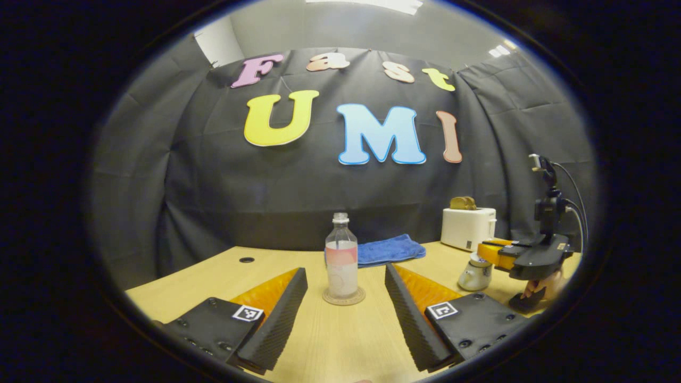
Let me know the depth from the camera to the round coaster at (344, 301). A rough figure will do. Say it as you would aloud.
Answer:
twelve inches
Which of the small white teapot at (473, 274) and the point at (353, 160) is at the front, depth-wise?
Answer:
the small white teapot at (473, 274)
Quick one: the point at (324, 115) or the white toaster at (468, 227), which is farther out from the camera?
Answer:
the point at (324, 115)
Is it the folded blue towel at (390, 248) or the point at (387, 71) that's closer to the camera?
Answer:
the folded blue towel at (390, 248)
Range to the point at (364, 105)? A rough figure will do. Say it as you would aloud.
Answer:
twenty-seven inches
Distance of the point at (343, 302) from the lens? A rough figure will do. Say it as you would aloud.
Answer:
twelve inches
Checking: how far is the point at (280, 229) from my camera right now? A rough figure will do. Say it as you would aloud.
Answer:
twenty-six inches
